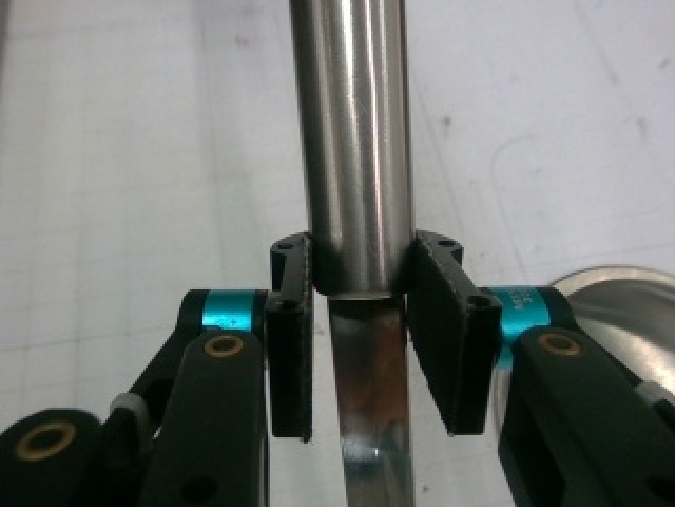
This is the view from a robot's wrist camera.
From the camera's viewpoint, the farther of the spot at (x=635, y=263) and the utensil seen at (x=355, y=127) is the spot at (x=635, y=263).
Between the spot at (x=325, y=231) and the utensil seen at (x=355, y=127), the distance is 2.1 cm.
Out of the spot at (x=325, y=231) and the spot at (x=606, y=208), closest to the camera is the spot at (x=325, y=231).
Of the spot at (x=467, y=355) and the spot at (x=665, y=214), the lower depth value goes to the spot at (x=467, y=355).
